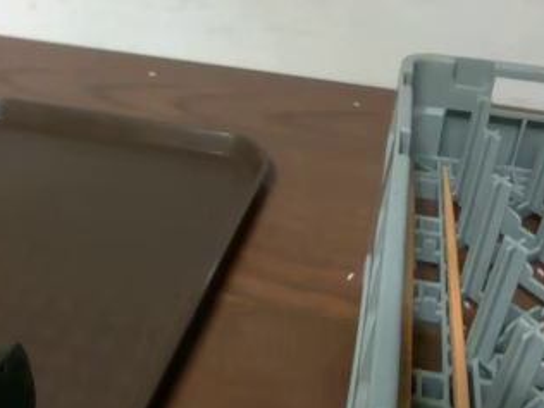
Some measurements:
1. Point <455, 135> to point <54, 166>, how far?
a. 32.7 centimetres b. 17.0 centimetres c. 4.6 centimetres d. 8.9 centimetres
a
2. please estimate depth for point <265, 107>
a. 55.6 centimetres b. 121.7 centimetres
a
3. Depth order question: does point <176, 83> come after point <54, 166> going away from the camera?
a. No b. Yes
b
